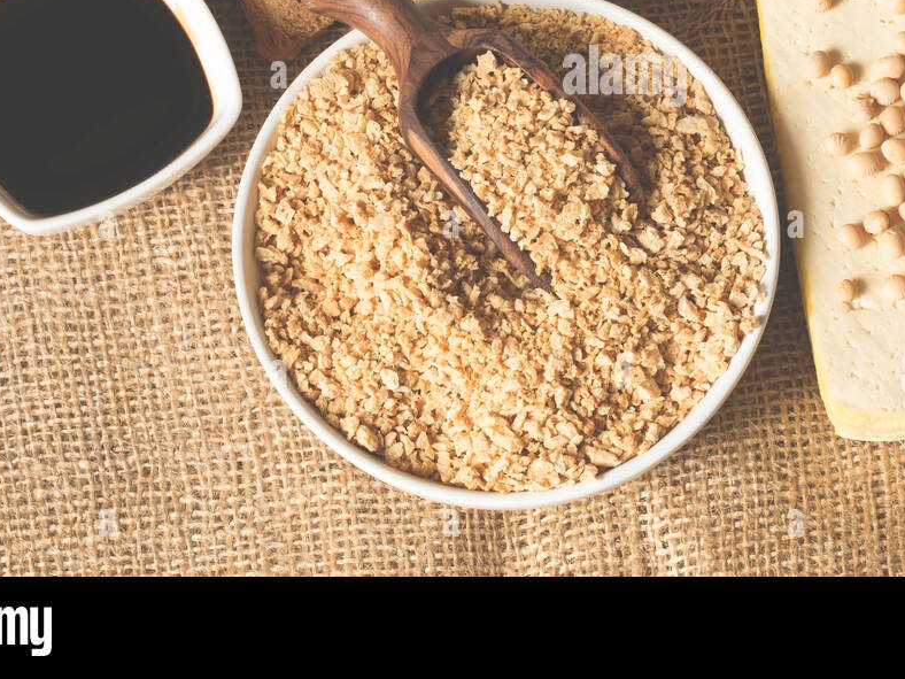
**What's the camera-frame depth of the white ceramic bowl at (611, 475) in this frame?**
It's roughly 21.4 in from the lens.

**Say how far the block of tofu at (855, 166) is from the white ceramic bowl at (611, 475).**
Looks like 4.5 in.

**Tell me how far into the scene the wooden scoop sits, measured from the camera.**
About 21.5 in.

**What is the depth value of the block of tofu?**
Approximately 22.9 in.

